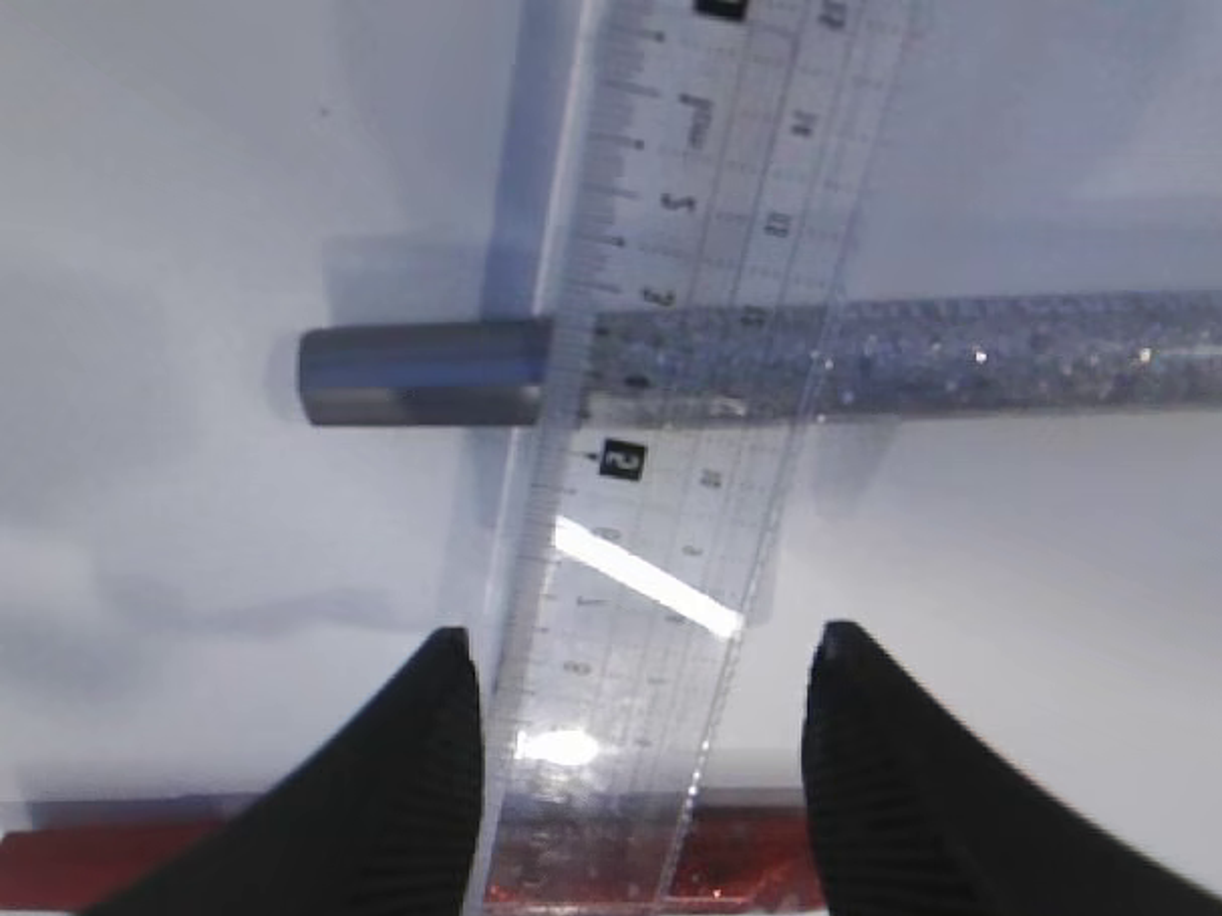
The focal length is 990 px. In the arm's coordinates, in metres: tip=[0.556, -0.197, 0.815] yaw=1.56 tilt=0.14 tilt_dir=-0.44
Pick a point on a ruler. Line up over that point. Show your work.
Ruler: pixel (731, 115)
Spot straight below the gripper: (639, 636)
Gap right in the picture ≈ 0.008 m
Gap up in the picture ≈ 0.061 m
Picture right, in the arm's axes = (cos(yaw), sin(yaw)) = (cos(1.56), sin(1.56)) = (0.011, 1.000)
Picture up, in the arm's axes = (-sin(yaw), cos(yaw)) = (-1.000, 0.011)
Move = gap right · picture right + gap up · picture up = 0.008 · (0.011, 1.000) + 0.061 · (-1.000, 0.011) = (-0.061, 0.009) m
Target = tip + move = (0.556, -0.197) + (-0.061, 0.009) = (0.495, -0.188) m
Distance to move = √((-0.061)² + 0.009²) = 0.062 m
Lined up already (within 0.02 m)? 0.062 ≥ 0.02, so no
